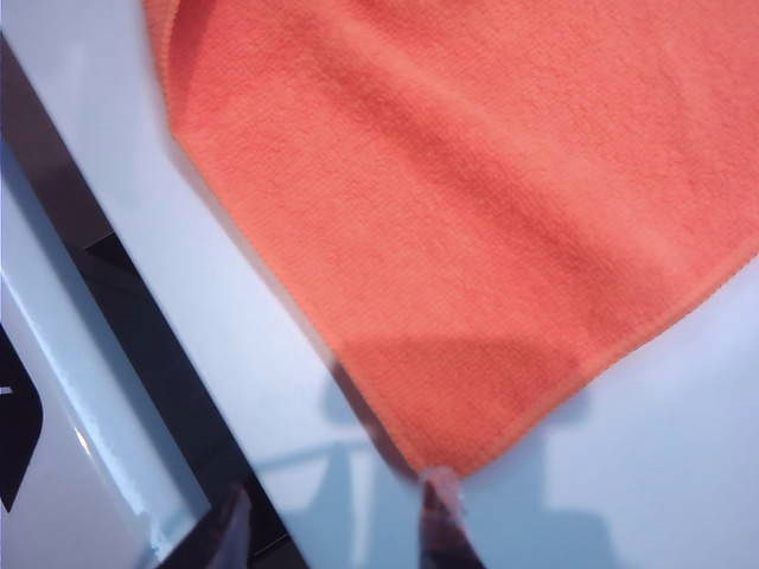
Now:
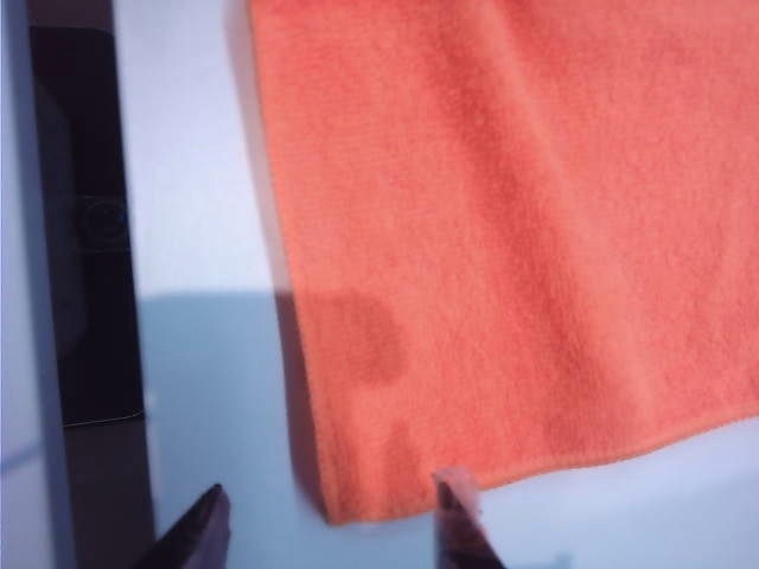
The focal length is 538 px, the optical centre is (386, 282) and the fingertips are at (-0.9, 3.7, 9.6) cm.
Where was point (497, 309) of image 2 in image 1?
[488, 250]
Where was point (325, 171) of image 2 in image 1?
[291, 218]
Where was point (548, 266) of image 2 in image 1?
[508, 191]
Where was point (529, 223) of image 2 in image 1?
[472, 166]
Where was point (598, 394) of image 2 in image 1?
[615, 274]
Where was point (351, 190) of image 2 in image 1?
[318, 221]
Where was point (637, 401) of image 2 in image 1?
[659, 262]
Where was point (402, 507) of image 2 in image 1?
[485, 451]
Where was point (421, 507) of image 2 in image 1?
[503, 445]
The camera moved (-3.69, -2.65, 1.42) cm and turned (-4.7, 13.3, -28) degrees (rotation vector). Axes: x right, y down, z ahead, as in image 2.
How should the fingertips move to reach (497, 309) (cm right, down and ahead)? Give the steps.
In image 1: (488, 250)
Lens distortion: small
Corrected for the turn = (488, 250) rotated by (4.7, -13.3, 28) degrees = (380, 229)
Parallax in x = 380 - 497 = -117 px
Pixels from centre = 380 - 386 = -6 px
Depth = (focal length * move right - pixels from centre * move ahead) / parallax = (538 * (-3.69) - (-6) * 1.42) / (-117) = (-1985.22 - (-8.52)) / (-117) = -1976.7 / (-117) = 16.9 cm
Right of the camera = (x - centre x) * depth / focal length = (497 - 386) * 16.9 / 538 = 3.5 cm
Down from the camera = (y - centre y) * depth / focal length = (309 - 282) * 16.9 / 538 = 0.8 cm
From the fingertips = (right, down, depth) - fingertips = (3.5, 0.8, 16.9) - (-0.9, 3.7, 9.6) = (4.4, -2.9, 7.3) cm
Between the fingers? no
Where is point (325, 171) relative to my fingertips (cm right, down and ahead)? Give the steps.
In image 1: (291, 218)
Lens distortion: small
Corrected for the turn = (291, 218) rotated by (4.7, -13.3, 28) degrees = (214, 97)
Parallax in x = 214 - 325 = -111 px
Pixels from centre = 214 - 386 = -172 px
Depth = (focal length * move right - pixels from centre * move ahead) / parallax = (538 * (-3.69) - (-172) * 1.42) / (-111) = (-1985.22 - (-244.24)) / (-111) = -1740.98 / (-111) = 15.7 cm
Right of the camera = (x - centre x) * depth / focal length = (325 - 386) * 15.7 / 538 = -1.8 cm
Down from the camera = (y - centre y) * depth / focal length = (171 - 282) * 15.7 / 538 = -3.2 cm
From the fingertips = (right, down, depth) - fingertips = (-1.8, -3.2, 15.7) - (-0.9, 3.7, 9.6) = (-0.9, -6.9, 6.1) cm
Between the fingers? no
